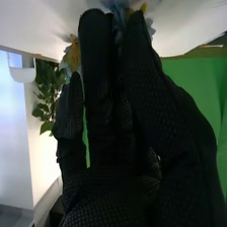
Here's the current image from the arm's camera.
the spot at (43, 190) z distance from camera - 2.92 metres
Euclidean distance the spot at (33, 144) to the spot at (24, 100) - 0.59 metres
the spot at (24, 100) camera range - 2.31 metres
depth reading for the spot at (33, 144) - 2.55 metres
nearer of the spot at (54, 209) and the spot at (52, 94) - the spot at (52, 94)
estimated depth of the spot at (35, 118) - 2.57 metres
